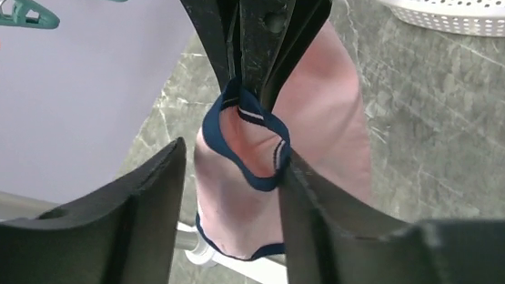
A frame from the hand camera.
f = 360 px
Input: What is the lateral distance, with direction, from the gripper tips to the fabric near column 245, row 142? Answer in a sentence.
Output: In the left-right direction, the fabric near column 245, row 142 is displaced from the claw by 0.6 centimetres right.
